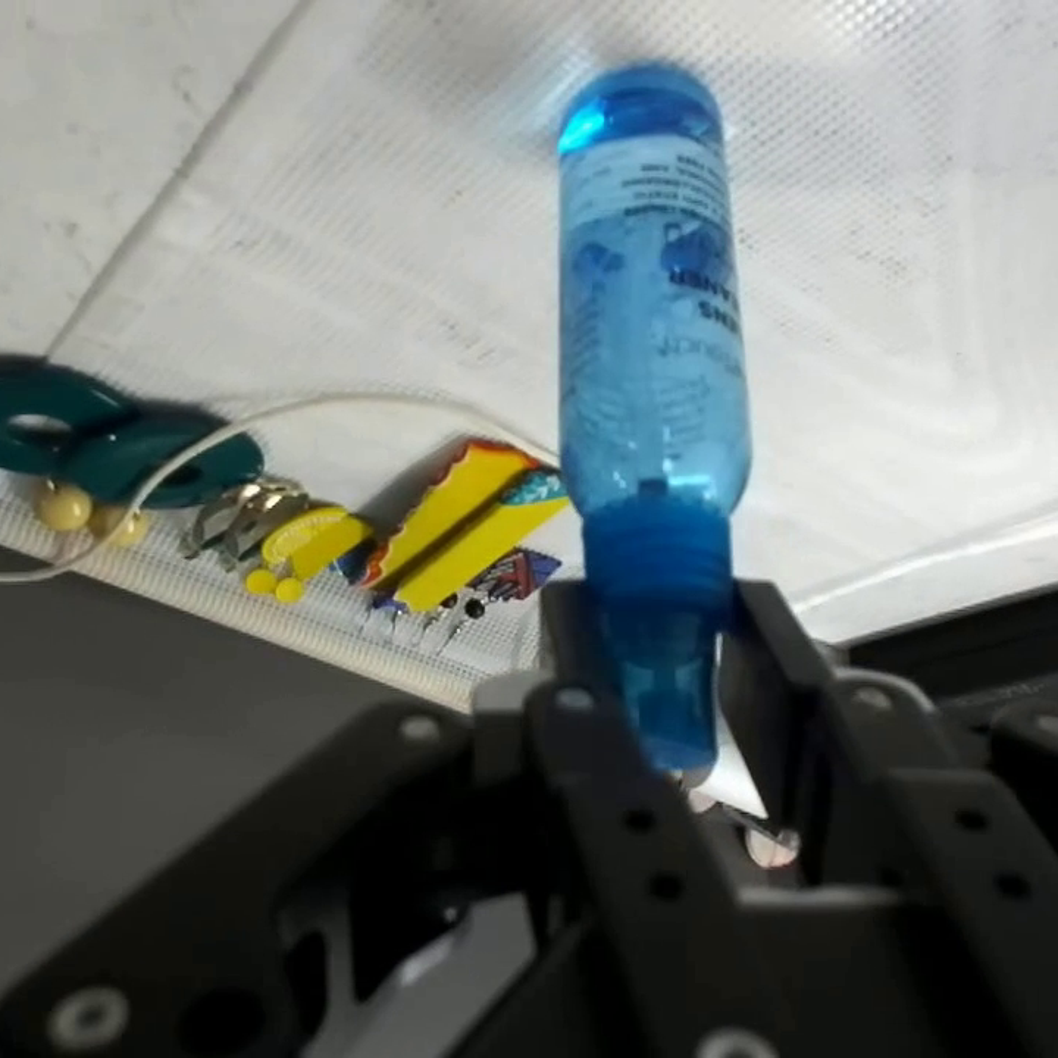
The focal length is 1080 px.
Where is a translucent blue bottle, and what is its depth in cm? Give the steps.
Pixel: (657, 420)
Edges: (562, 420), (748, 414)
Size in pixels = √((748 − 562)² + (420 − 414)²) = 186 px
Physical size ≈ 3.0 cm
Distance = focal length × physical size / size in pixels = 1080 × 3.0 / 186 = 17.4 cm
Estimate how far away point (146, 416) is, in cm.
30.7
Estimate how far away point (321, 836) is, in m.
0.10
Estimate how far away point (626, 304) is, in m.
0.18
